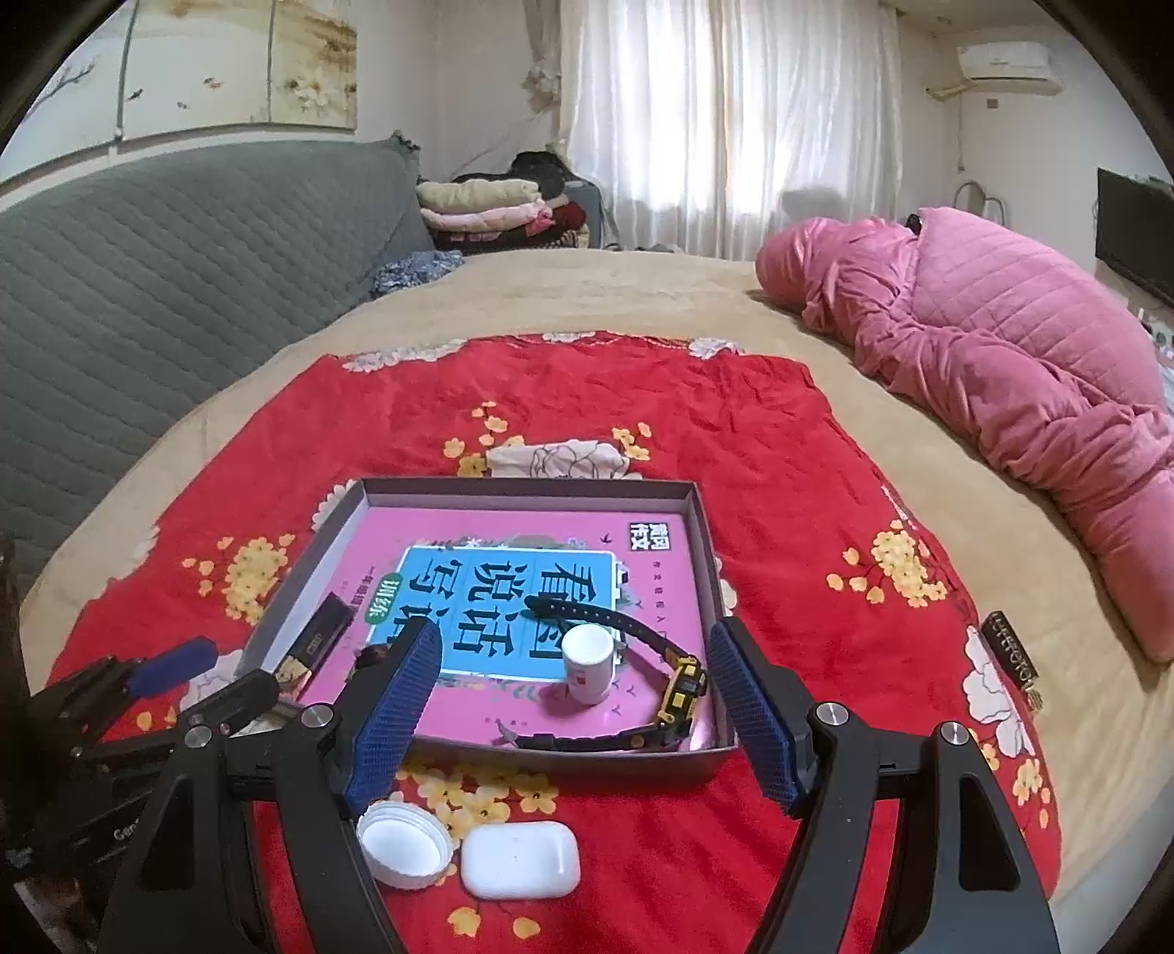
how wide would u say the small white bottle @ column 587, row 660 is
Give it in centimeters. approx. 3 centimeters
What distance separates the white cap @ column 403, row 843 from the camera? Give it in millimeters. approx. 163 millimeters
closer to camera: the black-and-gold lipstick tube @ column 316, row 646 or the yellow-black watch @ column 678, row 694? the yellow-black watch
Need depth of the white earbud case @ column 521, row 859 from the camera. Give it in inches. approx. 7 inches
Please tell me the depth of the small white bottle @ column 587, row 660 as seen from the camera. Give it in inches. approx. 9 inches
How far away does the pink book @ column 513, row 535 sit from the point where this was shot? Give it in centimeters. approx. 36 centimeters
